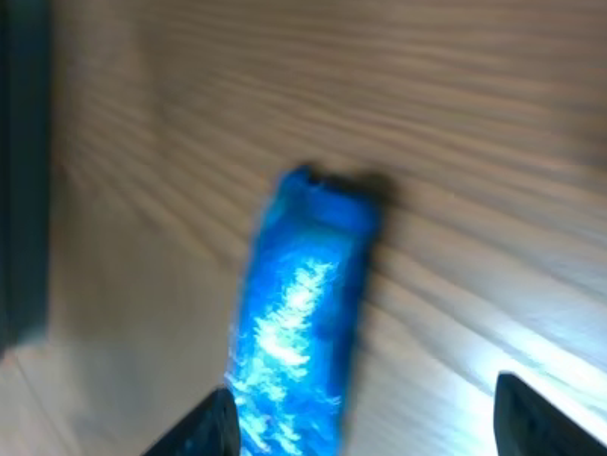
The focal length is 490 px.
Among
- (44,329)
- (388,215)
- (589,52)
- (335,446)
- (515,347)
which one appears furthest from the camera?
(44,329)

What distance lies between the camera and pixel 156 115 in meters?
0.30

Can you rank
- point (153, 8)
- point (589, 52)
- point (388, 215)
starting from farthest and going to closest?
point (153, 8) > point (388, 215) > point (589, 52)

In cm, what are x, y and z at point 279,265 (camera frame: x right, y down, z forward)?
(-0.9, 1.4, 18.7)

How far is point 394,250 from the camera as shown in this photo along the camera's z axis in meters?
0.18

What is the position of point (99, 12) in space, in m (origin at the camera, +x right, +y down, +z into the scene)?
(-0.132, -0.140, 0.337)

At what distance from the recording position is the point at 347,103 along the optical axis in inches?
7.62

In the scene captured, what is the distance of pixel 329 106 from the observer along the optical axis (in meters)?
0.20

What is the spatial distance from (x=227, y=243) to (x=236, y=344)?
64mm

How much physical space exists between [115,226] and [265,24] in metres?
0.19

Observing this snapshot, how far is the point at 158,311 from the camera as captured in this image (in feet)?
1.05

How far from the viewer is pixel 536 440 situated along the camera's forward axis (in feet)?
0.22

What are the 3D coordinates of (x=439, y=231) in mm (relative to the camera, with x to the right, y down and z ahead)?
(48, 1, 168)

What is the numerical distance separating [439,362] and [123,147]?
0.25 meters

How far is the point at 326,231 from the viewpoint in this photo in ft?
0.58

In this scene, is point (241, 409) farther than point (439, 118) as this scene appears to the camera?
Yes

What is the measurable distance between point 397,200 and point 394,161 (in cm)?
1.5

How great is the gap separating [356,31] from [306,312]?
10.8 cm

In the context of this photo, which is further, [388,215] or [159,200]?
[159,200]

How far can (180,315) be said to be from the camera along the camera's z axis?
0.30 metres

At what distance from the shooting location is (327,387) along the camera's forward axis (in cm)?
19.6

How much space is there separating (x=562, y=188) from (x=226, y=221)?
166 mm

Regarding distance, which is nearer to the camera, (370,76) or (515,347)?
(515,347)
